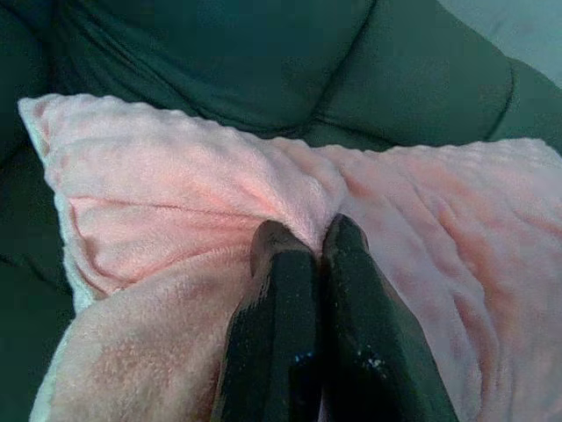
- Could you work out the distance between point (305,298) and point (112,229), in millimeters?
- about 83 mm
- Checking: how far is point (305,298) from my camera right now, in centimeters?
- about 6.4 cm
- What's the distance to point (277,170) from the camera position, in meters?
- about 0.109 m
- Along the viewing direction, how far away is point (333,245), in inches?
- about 3.2 in
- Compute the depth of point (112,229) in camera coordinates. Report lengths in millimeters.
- about 120 mm
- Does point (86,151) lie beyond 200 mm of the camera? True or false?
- false
